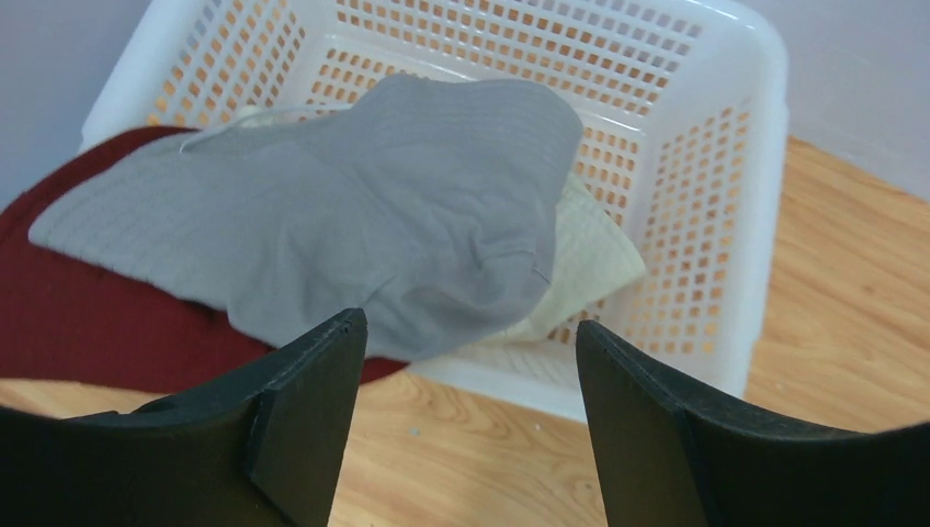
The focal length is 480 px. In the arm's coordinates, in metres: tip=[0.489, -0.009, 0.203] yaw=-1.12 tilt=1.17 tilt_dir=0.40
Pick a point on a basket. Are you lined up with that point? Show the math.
Basket: at (667, 68)
Spot straight below the gripper: (453, 356)
Error right in the image ≈ 0.145 m
Error up in the image ≈ 0.204 m
Image right, in the arm's axes = (cos(yaw), sin(yaw)) = (cos(-1.12), sin(-1.12)) = (0.436, -0.900)
Image up, in the arm's axes = (-sin(yaw), cos(yaw)) = (0.900, 0.436)
Move = error right × image right + error up × image up = 0.145 × (0.436, -0.900) + 0.204 × (0.900, 0.436) = (0.247, -0.042) m
New position = tip + move = (0.489, -0.009) + (0.247, -0.042) = (0.736, -0.051) m
Distance to move = √(0.247² + (-0.042)²) = 0.251 m
Lined up (within 0.02 m)? 0.251 ≥ 0.02, so no
